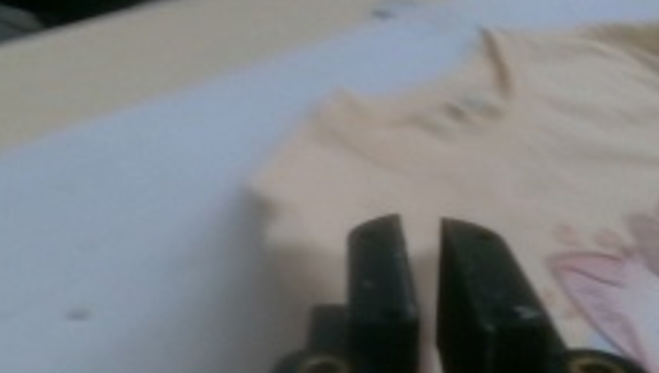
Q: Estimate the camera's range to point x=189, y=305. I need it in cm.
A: The depth is 25cm.
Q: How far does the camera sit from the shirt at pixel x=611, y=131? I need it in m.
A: Roughly 0.38m.
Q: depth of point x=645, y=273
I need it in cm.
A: Its depth is about 31cm.
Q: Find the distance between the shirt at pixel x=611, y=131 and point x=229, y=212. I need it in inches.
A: Straight line: 9in.
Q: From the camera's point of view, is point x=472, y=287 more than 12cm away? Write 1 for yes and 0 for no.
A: 0
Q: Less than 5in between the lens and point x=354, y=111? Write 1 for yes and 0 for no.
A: 0
